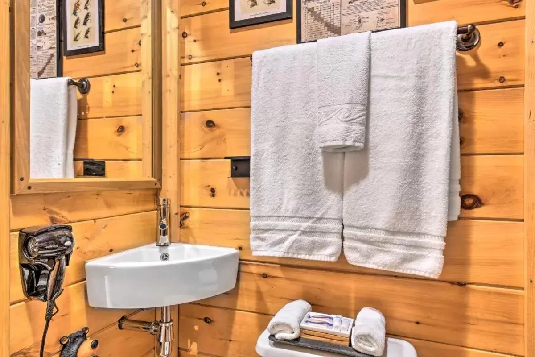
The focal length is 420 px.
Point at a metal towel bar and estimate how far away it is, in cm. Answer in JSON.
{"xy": [463, 38], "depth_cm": 114.7}
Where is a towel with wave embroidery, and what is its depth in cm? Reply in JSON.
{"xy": [342, 91], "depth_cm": 115.8}
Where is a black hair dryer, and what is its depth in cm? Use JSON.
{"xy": [44, 259], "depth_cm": 100.9}
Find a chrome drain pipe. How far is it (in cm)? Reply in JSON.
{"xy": [138, 325], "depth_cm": 129.4}
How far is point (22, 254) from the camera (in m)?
1.011
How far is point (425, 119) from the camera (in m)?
1.123
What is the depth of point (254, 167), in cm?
130.7
